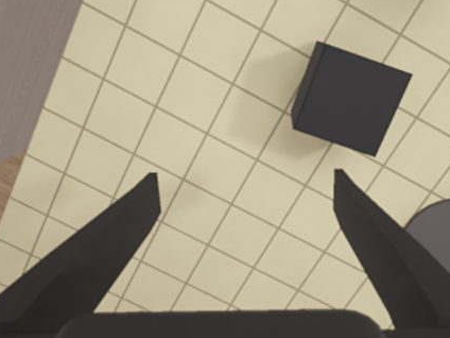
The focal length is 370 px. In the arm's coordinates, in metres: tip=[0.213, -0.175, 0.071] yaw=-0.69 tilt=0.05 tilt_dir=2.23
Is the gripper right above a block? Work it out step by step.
Block: at (348, 99)
Spot straight below the gripper: (257, 136)
Error right in the picture ≈ 0.056 m
Error up in the picture ≈ 0.037 m
Picture right, in the arm's axes = (cos(yaw), sin(yaw)) = (cos(-0.69), sin(-0.69)) = (0.771, -0.637)
Picture up, in the arm's axes = (-sin(yaw), cos(yaw)) = (0.637, 0.771)
Move = error right × picture right + error up × picture up = 0.056 × (0.771, -0.637) + 0.037 × (0.637, 0.771) = (0.067, -0.007) m
Target = tip + move = (0.213, -0.175) + (0.067, -0.007) = (0.280, -0.182) m
Distance to move = √(0.067² + (-0.007)²) = 0.067 m
Lined up (within 0.02 m)? 0.067 ≥ 0.02, so no
